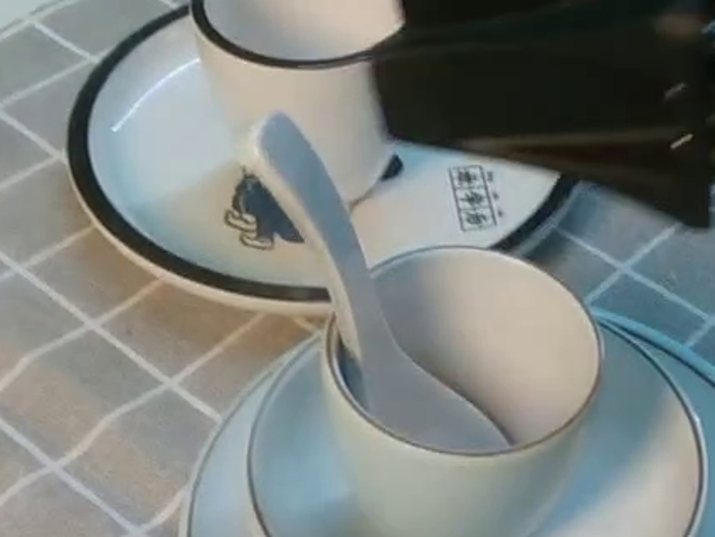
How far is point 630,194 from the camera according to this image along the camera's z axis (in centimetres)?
31.0

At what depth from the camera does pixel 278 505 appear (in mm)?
416

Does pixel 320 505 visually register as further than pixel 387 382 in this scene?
Yes

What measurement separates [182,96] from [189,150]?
0.027 m

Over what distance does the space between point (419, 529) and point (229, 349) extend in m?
0.133

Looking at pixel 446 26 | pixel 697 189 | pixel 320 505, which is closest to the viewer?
pixel 697 189

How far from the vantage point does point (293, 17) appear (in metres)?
0.533

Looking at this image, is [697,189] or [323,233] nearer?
[697,189]

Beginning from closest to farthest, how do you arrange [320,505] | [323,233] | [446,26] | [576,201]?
[446,26], [323,233], [320,505], [576,201]

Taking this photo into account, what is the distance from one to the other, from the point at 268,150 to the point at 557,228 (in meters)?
0.216

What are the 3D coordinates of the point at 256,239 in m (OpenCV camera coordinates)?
(-0.035, -0.010, 0.547)

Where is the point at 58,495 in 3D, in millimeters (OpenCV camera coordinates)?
(-90, 69, 472)

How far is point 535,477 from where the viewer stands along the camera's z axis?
0.381 m

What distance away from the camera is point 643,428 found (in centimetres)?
43.6

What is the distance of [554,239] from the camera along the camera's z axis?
551 mm

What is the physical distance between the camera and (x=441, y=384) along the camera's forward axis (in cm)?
42.8

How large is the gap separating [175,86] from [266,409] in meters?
0.207

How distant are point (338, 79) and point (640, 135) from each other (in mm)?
208

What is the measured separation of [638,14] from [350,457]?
153 millimetres

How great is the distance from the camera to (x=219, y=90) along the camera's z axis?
0.515m

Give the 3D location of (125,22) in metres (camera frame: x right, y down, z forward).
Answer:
(-0.096, -0.103, 0.657)

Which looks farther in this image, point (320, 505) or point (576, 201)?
point (576, 201)

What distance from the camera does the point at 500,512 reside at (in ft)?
1.291
